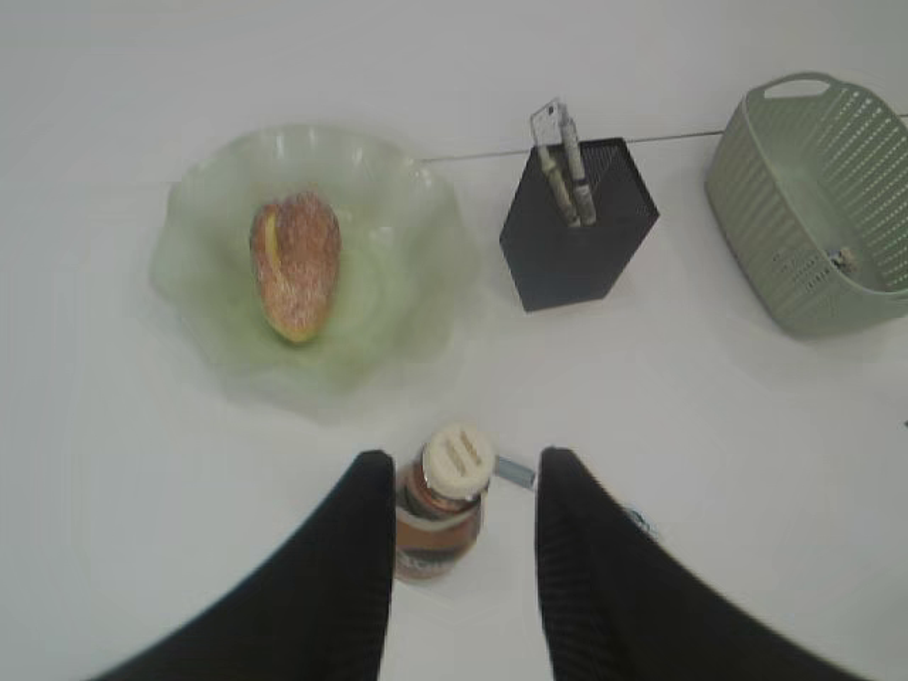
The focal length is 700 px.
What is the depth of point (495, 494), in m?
0.474
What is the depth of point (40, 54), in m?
0.592
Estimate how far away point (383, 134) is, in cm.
61.8
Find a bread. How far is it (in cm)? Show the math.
Location: (294, 240)
Opposite edges: (288, 197), (309, 337)
Apparent size = √((309 - 288)² + (337 - 197)²) = 142 px
Physical size ≈ 10.0 cm
Depth = focal length · physical size / apparent size = 700 · 10.0 / 142 = 49.3 cm
